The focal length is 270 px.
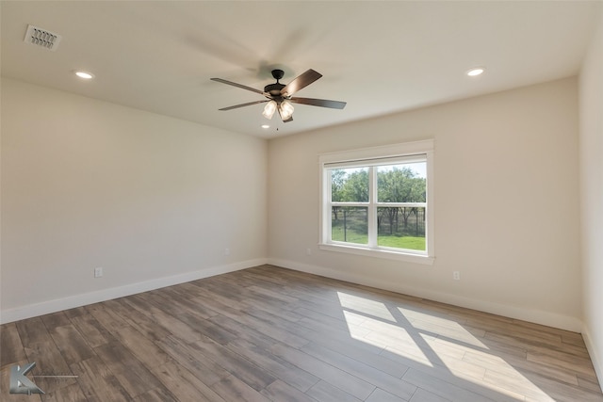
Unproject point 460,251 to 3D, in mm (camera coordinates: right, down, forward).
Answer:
(2068, 663, 3570)

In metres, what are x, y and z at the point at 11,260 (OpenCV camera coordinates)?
(-3.25, 0.67, 3.08)

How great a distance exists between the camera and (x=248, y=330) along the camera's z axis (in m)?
2.89

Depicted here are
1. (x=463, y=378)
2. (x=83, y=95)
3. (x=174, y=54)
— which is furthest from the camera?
(x=83, y=95)

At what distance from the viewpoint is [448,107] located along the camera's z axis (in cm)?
366

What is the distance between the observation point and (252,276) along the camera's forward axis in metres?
4.96

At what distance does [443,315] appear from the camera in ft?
10.6

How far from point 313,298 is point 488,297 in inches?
85.9

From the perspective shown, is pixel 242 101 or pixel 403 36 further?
pixel 242 101

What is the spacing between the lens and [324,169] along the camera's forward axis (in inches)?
200

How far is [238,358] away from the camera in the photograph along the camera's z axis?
2391 millimetres

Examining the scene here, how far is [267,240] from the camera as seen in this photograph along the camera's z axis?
597 centimetres

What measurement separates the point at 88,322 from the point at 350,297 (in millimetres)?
3175

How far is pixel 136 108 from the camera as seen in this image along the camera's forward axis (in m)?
4.04

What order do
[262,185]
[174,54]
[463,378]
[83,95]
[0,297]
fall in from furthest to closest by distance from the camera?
1. [262,185]
2. [83,95]
3. [0,297]
4. [174,54]
5. [463,378]

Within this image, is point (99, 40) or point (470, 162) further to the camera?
point (470, 162)

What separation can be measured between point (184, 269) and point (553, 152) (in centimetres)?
525

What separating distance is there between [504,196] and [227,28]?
3.44m

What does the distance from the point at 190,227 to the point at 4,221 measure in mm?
2184

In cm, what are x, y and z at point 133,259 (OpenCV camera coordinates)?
(-247, 86, 402)

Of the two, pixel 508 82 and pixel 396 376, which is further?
pixel 508 82

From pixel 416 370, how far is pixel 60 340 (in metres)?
3.31

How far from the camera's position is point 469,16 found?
1991 millimetres
